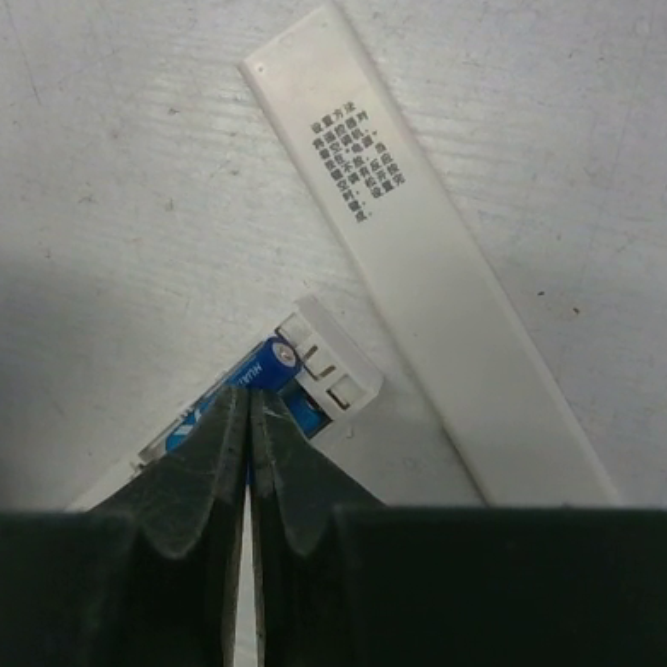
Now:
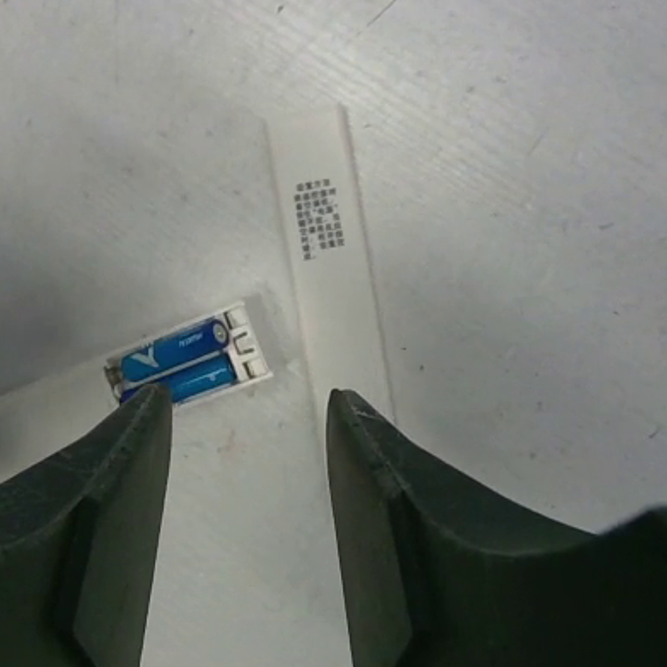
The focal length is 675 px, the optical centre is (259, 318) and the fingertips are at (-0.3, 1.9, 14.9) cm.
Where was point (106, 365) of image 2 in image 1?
[141, 462]
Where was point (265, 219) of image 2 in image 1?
[284, 191]
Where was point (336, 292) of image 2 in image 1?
[416, 250]
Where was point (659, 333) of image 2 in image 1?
out of view
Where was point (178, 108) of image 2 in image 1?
[122, 95]
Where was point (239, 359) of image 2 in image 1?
[319, 387]
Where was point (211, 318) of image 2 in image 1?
[262, 342]
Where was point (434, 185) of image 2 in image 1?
[497, 54]
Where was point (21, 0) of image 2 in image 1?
out of view
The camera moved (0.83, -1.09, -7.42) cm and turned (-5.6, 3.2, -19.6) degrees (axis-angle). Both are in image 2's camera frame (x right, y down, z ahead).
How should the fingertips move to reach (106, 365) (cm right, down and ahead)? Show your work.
Same point in image 1: (141, 462)
Lens distortion: small
Without the rotation = (141, 462) rotated by (5.6, -3.2, 19.6) degrees = (74, 343)
Disparity in x = 74 - 106 = -32 px
Pixels from centre = 74 - 259 = -185 px
Depth = (focal length * move right - pixels from centre * move ahead) / disparity = (675 * 0.83 - (-185) * (-7.42)) / (-32) = (560.25 - 1372.7) / (-32) = -812.45 / (-32) = 25.4 cm
Right of the camera = (x - centre x) * depth / focal length = (106 - 259) * 25.4 / 675 = -5.8 cm
Down from the camera = (y - centre y) * depth / focal length = (365 - 318) * 25.4 / 675 = 1.8 cm
From the fingertips = (right, down, depth) - fingertips = (-5.8, 1.8, 25.4) - (-0.3, 1.9, 14.9) = (-5.5, -0.1, 10.5) cm
Between the fingers? no
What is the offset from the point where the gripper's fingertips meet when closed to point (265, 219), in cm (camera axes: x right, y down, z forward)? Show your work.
Same point in image 1: (284, 191)
Lens distortion: small
Without the rotation = (284, 191) rotated by (5.6, -3.2, 19.6) degrees = (300, 133)
Disparity in y = 133 - 219 = -86 px
Pixels from centre = 133 - 318 = -185 px
Depth = (focal length * move down - pixels from centre * move ahead) / disparity = (675 * (-1.09) - (-185) * (-7.42)) / (-86) = (-735.75 - 1372.7) / (-86) = -2108.45 / (-86) = 24.5 cm
Right of the camera = (x - centre x) * depth / focal length = (265 - 259) * 24.5 / 675 = 0.2 cm
Down from the camera = (y - centre y) * depth / focal length = (219 - 318) * 24.5 / 675 = -3.6 cm
From the fingertips = (right, down, depth) - fingertips = (0.2, -3.6, 24.5) - (-0.3, 1.9, 14.9) = (0.5, -5.5, 9.6) cm
Between the fingers? no
